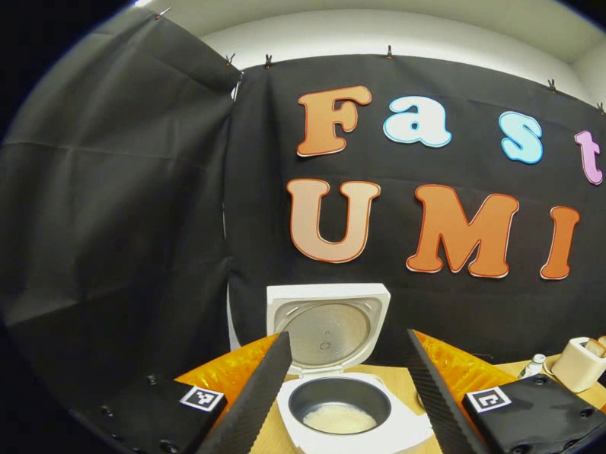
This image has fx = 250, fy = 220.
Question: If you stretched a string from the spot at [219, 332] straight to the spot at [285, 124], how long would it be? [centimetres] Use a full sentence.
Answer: The distance of the spot at [219, 332] from the spot at [285, 124] is about 99.0 cm.

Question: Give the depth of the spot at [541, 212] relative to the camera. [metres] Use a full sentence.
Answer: The camera is separated from the spot at [541, 212] by 0.542 m.

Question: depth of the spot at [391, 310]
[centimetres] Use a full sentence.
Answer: Seen from the camera, the spot at [391, 310] lies at a depth of 74.9 cm.

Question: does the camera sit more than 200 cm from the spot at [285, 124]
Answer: Nope.

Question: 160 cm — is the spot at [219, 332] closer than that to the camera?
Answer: Yep.

